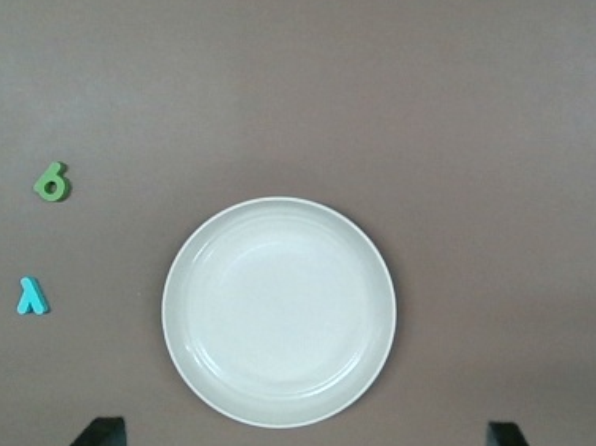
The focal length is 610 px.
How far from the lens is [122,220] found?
554mm

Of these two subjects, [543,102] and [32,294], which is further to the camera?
[32,294]

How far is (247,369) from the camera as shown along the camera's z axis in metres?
0.547

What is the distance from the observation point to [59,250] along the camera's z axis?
22.10 inches

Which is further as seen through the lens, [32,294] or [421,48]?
[32,294]

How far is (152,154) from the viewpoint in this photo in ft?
1.797

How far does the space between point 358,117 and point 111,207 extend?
0.231m

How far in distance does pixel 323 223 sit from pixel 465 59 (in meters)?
0.189

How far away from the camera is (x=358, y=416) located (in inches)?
21.54

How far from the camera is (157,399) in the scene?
1.846 ft

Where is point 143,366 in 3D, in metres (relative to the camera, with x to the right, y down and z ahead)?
(-0.137, 0.128, 0.562)

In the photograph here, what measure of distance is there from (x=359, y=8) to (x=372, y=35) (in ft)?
0.084

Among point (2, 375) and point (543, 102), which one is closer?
point (543, 102)

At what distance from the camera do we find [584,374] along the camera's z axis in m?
0.526

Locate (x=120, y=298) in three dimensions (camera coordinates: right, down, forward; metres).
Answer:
(-0.156, 0.067, 0.559)

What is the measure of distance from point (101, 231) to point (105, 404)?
15.6 centimetres

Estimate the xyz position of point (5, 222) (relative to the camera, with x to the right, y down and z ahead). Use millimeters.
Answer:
(-258, -1, 564)

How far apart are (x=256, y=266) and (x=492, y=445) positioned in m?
0.408

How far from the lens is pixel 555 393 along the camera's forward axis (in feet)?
1.735

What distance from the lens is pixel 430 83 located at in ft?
1.712

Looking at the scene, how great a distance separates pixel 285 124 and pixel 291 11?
0.097 metres
